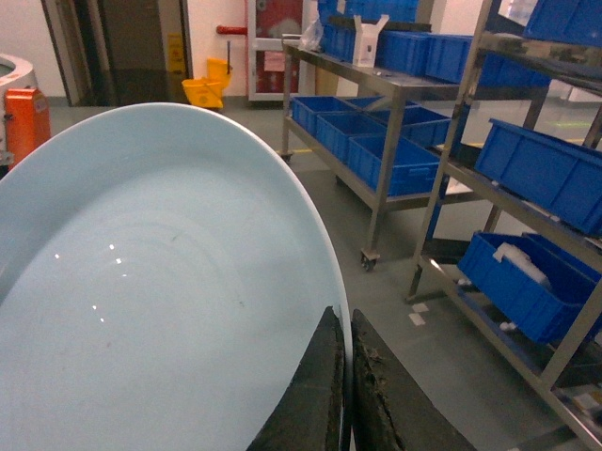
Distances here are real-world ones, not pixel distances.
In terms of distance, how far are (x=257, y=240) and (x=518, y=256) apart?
138.5 cm

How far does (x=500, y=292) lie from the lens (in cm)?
131.8

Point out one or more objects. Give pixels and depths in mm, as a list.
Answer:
- blue tray (368, 162): 1842 mm
- steel rack (509, 201): 1105 mm

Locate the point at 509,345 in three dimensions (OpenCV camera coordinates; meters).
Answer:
(0.646, 0.356, 1.189)

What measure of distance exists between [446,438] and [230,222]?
9.3cm

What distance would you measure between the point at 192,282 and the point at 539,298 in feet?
4.347

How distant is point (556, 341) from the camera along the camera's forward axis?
48.66 inches

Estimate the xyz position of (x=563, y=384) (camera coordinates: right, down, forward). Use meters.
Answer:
(0.778, 0.457, 1.128)

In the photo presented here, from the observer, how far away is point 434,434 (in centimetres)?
6.1

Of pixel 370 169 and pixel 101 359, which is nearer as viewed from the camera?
pixel 101 359

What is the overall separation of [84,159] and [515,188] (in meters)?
1.233

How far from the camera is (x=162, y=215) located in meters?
0.144

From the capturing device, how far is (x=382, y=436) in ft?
0.212

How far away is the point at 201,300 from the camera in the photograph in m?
0.127

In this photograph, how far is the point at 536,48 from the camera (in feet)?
3.176

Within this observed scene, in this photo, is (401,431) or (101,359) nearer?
(401,431)

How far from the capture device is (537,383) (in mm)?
1081

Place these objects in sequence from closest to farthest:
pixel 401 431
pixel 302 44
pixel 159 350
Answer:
pixel 401 431
pixel 159 350
pixel 302 44
